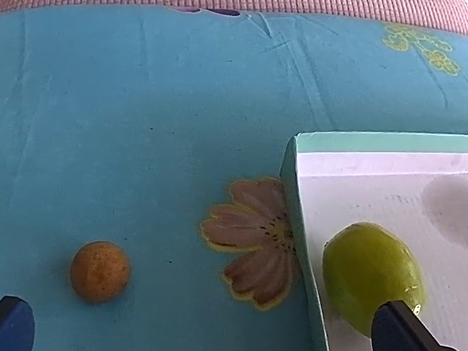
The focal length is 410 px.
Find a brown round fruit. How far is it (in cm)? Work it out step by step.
Location: (101, 265)
Opposite edges: (69, 272), (130, 272)
Span in the image = 130 - 69 = 61 px
Physical span ≈ 2.6 cm
Distance = focal length × physical span / span in the image = 410 × 2.6 / 61 = 17.5 cm
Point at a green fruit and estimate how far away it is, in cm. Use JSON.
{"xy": [367, 268], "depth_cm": 14.7}
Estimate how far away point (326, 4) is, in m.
0.372
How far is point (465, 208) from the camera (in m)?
0.208
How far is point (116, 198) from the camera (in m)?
0.202
